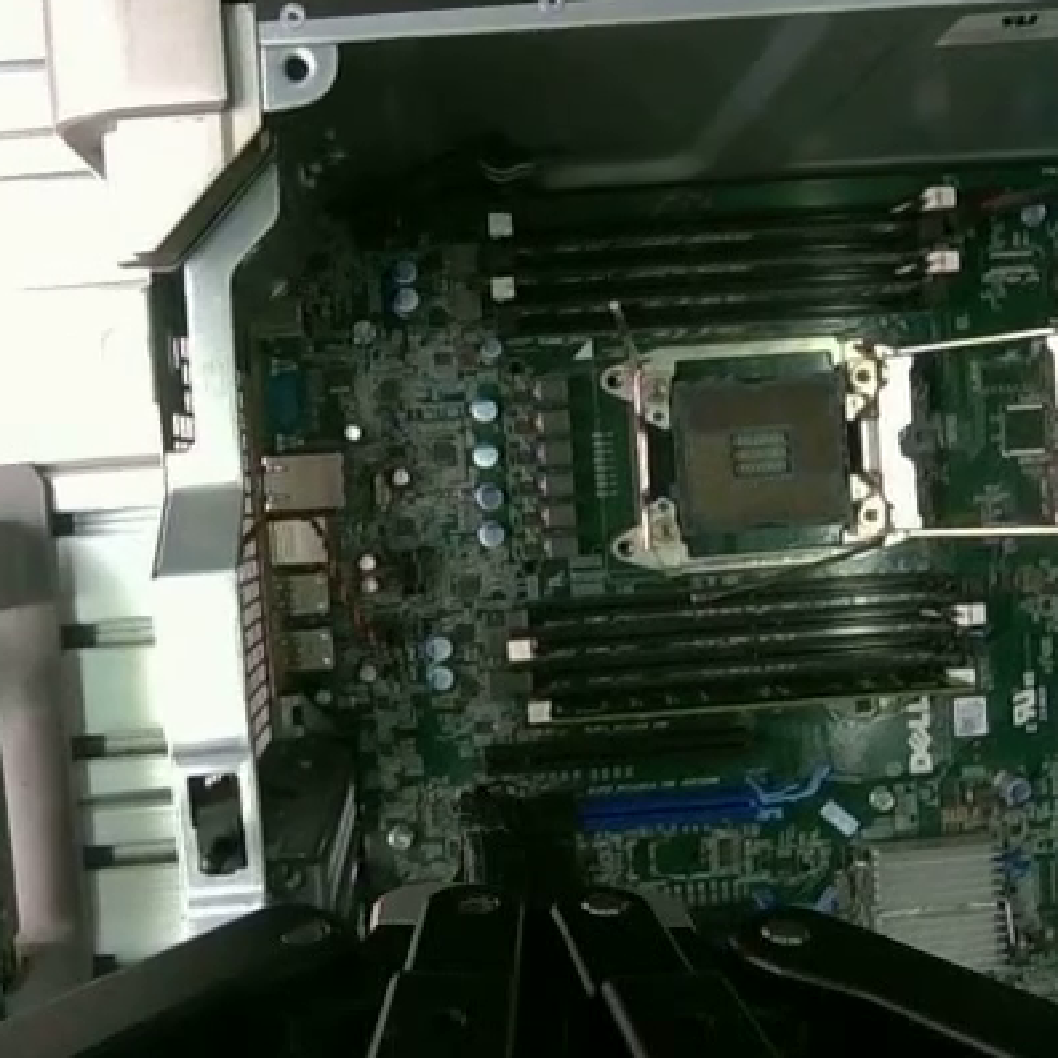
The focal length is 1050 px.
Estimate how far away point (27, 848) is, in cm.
37.0
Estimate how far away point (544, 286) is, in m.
0.346
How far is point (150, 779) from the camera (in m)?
0.374
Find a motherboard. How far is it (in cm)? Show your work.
Location: (718, 523)
Opposite edges: (702, 187), (725, 922)
Apparent span = √((725 - 702)² + (922 - 187)²) = 735 px
True span ≈ 25.0 cm
Depth = focal length · true span / apparent span = 1050 · 25.0 / 735 = 35.7 cm
